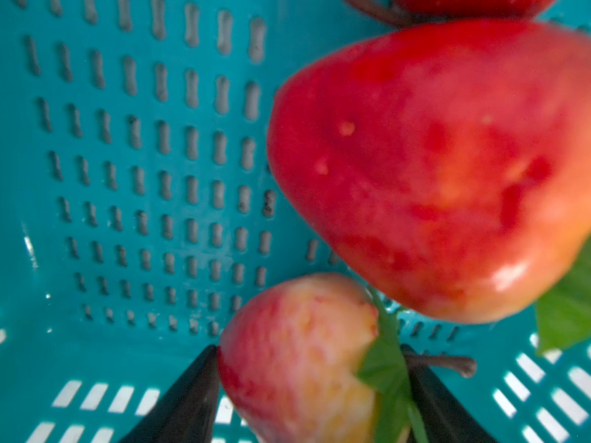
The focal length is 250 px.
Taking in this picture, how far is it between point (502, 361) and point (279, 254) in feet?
0.345

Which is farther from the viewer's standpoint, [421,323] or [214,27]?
[421,323]

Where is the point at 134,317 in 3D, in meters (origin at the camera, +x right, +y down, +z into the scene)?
(-0.070, 0.039, 0.114)

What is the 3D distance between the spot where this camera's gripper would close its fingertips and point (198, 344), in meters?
0.055

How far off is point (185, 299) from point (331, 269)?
6.3 cm

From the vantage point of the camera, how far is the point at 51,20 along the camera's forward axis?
70 mm

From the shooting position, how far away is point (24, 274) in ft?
0.325

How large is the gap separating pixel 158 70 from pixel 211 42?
18 mm

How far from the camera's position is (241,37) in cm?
6.9

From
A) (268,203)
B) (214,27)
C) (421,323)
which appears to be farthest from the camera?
(421,323)

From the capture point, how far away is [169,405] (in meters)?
0.066

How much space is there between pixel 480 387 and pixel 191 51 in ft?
0.546

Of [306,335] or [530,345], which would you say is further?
[530,345]

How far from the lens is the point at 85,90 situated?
76 millimetres

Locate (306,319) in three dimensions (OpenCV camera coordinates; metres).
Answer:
(0.003, 0.026, 0.071)

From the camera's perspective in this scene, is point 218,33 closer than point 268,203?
Yes

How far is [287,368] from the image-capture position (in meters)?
0.067

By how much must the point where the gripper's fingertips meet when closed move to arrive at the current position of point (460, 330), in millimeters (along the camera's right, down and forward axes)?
(72, -3, 17)

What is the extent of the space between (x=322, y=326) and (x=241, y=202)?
1.87 inches

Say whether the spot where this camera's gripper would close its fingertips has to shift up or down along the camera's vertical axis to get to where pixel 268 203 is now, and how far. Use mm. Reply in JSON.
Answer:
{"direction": "up", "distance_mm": 56}

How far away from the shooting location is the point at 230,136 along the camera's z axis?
8.0cm

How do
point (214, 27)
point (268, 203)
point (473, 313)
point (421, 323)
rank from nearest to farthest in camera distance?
point (473, 313) → point (214, 27) → point (268, 203) → point (421, 323)

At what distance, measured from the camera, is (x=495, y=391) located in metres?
0.104

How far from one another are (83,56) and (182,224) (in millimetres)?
52

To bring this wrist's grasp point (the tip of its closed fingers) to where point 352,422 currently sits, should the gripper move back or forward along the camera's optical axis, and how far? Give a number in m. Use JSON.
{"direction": "back", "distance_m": 0.032}

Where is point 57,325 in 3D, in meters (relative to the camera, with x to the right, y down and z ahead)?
(-0.100, 0.041, 0.112)

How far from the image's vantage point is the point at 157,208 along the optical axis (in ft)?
0.300
